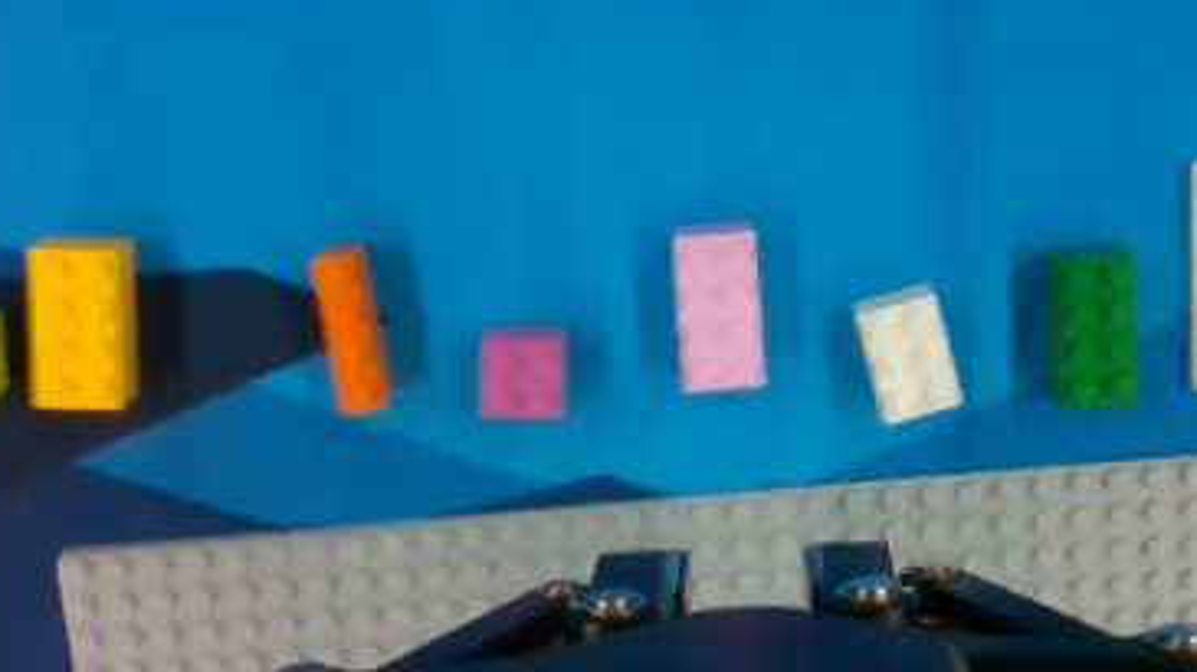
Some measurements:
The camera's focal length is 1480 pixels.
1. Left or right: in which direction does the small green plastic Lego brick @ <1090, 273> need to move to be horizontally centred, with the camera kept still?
Left.
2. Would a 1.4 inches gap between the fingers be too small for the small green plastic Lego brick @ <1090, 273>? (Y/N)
N.
